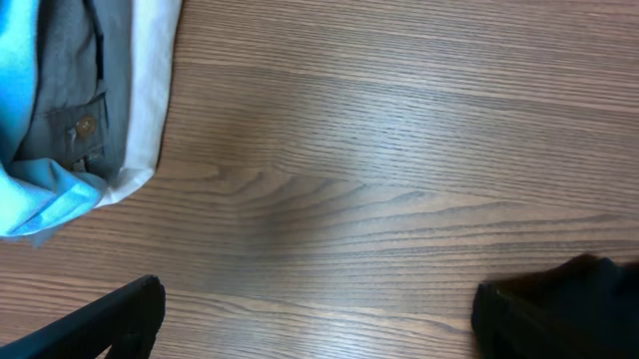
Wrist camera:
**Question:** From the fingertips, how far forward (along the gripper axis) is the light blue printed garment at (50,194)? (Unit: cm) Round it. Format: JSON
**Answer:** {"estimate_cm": 8}

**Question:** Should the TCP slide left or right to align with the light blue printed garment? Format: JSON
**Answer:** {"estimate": "left"}

